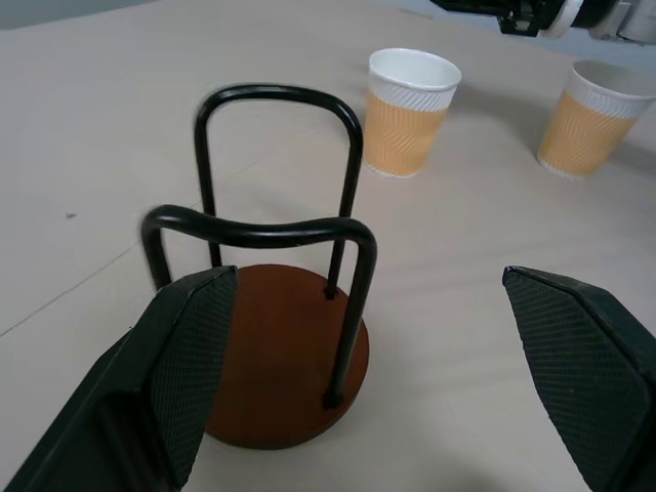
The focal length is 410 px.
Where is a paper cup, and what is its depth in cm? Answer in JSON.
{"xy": [415, 99], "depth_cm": 29.6}
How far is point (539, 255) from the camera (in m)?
0.295
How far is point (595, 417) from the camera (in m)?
0.070
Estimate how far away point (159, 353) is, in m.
0.063
